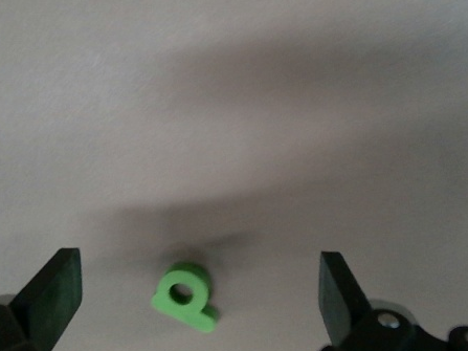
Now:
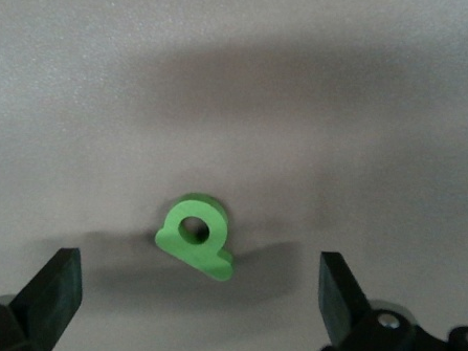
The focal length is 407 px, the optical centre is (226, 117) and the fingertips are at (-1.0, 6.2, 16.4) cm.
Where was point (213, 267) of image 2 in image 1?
[199, 321]
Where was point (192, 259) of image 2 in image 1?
[179, 315]
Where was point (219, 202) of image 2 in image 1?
[201, 268]
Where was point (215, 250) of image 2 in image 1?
[199, 309]
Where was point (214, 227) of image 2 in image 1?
[197, 291]
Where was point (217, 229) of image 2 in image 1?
[200, 292]
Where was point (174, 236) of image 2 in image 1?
[164, 299]
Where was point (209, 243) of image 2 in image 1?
[194, 303]
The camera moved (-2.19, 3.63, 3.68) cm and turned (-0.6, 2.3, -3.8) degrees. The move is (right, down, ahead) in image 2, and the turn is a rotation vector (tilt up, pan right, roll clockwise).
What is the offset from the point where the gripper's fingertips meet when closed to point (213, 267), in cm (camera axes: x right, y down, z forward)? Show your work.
Same point in image 1: (199, 321)
Lens distortion: small
Corrected for the turn = (199, 321) rotated by (0.6, -2.3, 3.8) degrees = (169, 314)
Shift in y = 314 - 267 = 47 px
Pixels from centre = 314 - 117 = 197 px
Depth = (focal length · move down - pixels from centre · move ahead) / shift = (407 · 3.63 - 197 · 3.68) / 47 = (1477.41 - 724.96) / 47 = 752.45 / 47 = 16.0 cm
Right of the camera = (x - centre x) · depth / focal length = (213 - 226) · 16.0 / 407 = -0.5 cm
Down from the camera = (y - centre y) · depth / focal length = (267 - 117) · 16.0 / 407 = 5.9 cm
From the fingertips = (right, down, depth) - fingertips = (-0.5, 5.9, 16.0) - (-1.0, 6.2, 16.4) = (0.5, -0.3, -0.4) cm
Between the fingers? yes
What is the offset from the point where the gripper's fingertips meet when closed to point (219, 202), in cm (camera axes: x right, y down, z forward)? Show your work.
Same point in image 1: (201, 268)
Lens distortion: small
Corrected for the turn = (201, 268) rotated by (0.6, -2.3, 3.8) degrees = (175, 261)
Shift in y = 261 - 202 = 59 px
Pixels from centre = 261 - 117 = 144 px
Depth = (focal length · move down - pixels from centre · move ahead) / shift = (407 · 3.63 - 144 · 3.68) / 59 = (1477.41 - 529.92) / 59 = 947.49 / 59 = 16.1 cm
Right of the camera = (x - centre x) · depth / focal length = (219 - 226) · 16.1 / 407 = -0.3 cm
Down from the camera = (y - centre y) · depth / focal length = (202 - 117) · 16.1 / 407 = 3.4 cm
From the fingertips = (right, down, depth) - fingertips = (-0.3, 3.4, 16.1) - (-1.0, 6.2, 16.4) = (0.7, -2.8, -0.3) cm
Between the fingers? no
